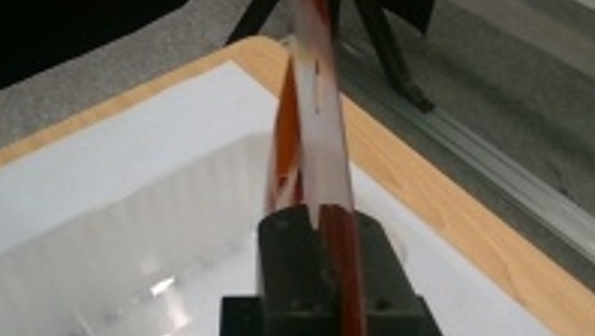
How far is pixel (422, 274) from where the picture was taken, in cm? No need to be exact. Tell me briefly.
Pixel (422, 274) is at a depth of 45 centimetres.

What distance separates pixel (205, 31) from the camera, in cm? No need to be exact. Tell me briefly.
Relative to the camera, pixel (205, 31) sits at a depth of 168 centimetres.

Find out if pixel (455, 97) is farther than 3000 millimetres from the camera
no

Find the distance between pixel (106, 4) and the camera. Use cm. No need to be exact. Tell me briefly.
The range from the camera to pixel (106, 4) is 141 centimetres.

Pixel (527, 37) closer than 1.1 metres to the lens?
no

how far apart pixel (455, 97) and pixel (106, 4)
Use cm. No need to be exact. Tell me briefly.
Straight-line distance, pixel (455, 97) to pixel (106, 4): 81 centimetres.

